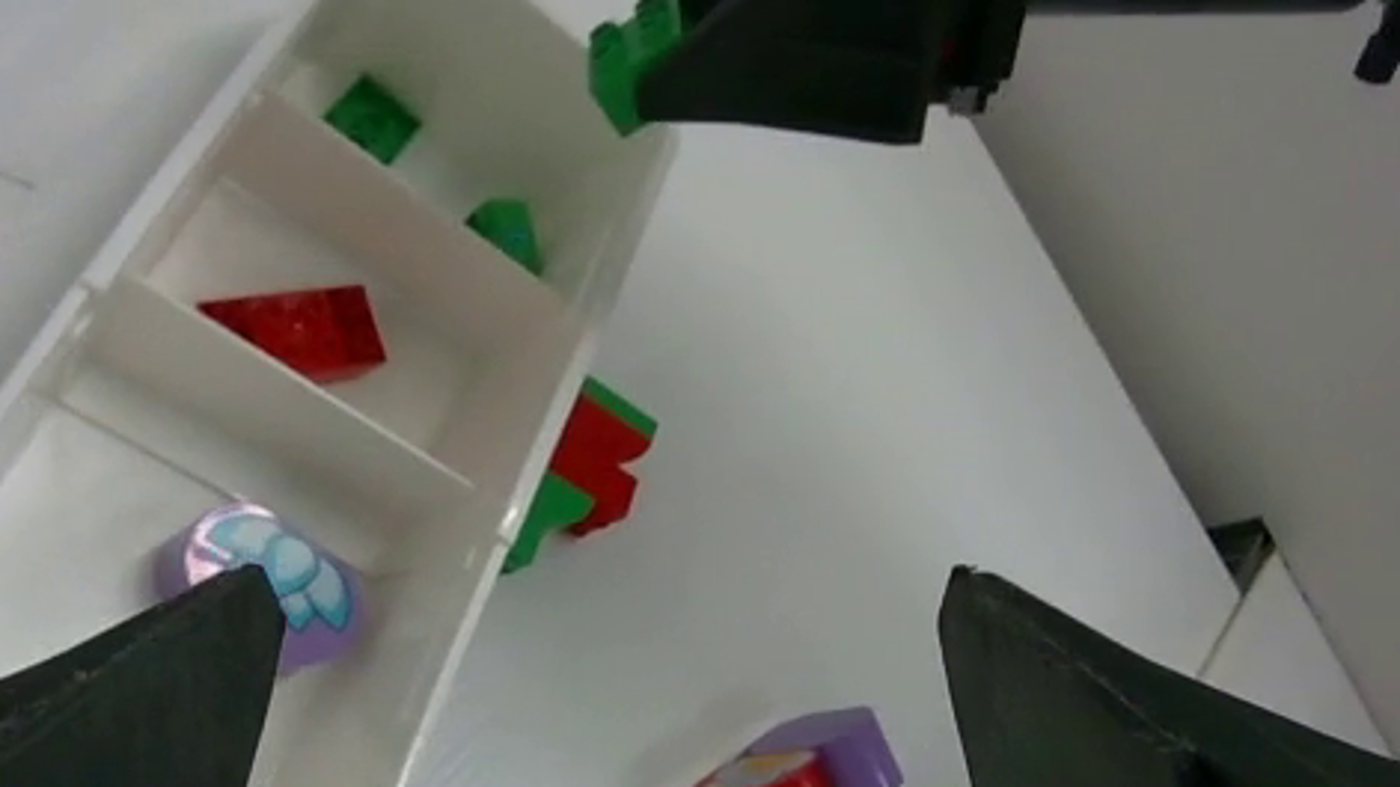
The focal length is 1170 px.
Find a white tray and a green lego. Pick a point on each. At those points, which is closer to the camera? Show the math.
White tray: pixel (141, 414), depth ≈ 39.3 cm
Green lego: pixel (370, 111), depth ≈ 47.1 cm
Depths: 39.3 < 47.1
Answer: white tray
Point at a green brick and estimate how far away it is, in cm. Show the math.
Position in the image: (503, 215)
Edges: (482, 204), (539, 246)
Size in pixels = sqrt((539 - 482)^2 + (246 - 204)^2) = 71 px
Physical size ≈ 2.8 cm
Distance from the camera = focal length * physical size / size in pixels = 1170 * 2.8 / 71 = 46.1 cm
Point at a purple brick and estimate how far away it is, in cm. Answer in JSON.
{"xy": [845, 740], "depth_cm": 47.0}
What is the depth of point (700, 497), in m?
0.537
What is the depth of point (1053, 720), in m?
0.110
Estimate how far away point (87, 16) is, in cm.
42.6
